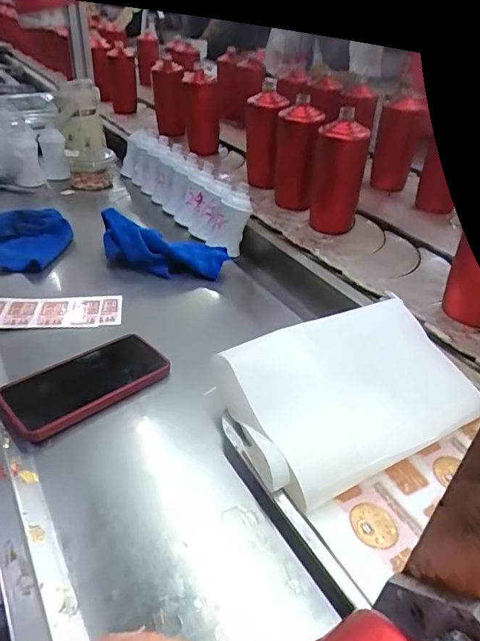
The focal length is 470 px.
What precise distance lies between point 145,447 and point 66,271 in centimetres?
41.8

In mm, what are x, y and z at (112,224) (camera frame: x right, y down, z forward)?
(-203, -152, 741)

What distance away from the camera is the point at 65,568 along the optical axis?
348mm

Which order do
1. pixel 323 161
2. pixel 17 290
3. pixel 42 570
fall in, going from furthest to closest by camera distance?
pixel 323 161, pixel 17 290, pixel 42 570

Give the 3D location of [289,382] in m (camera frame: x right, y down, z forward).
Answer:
(0.056, 0.071, 0.531)

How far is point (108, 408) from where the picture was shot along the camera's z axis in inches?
19.26

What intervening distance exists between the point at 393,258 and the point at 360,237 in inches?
3.67

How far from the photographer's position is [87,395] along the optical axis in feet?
1.58

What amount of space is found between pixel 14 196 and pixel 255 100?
1.839ft

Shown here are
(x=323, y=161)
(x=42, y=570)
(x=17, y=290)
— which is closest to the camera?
(x=42, y=570)

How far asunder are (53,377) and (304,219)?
1.839 feet

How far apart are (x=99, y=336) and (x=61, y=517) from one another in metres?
0.26

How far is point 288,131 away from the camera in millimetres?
857

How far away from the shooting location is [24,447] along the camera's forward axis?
1.423ft

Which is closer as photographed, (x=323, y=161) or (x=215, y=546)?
(x=215, y=546)

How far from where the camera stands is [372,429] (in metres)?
0.56

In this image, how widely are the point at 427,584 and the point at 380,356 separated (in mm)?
323

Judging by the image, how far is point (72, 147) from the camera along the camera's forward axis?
1.09 m

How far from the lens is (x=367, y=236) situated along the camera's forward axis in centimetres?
83.3

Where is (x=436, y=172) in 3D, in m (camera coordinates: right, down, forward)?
(0.384, -0.290, 0.911)

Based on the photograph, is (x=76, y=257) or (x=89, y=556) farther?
(x=76, y=257)

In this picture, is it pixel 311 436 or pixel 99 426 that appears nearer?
pixel 99 426

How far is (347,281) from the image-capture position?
68.5cm
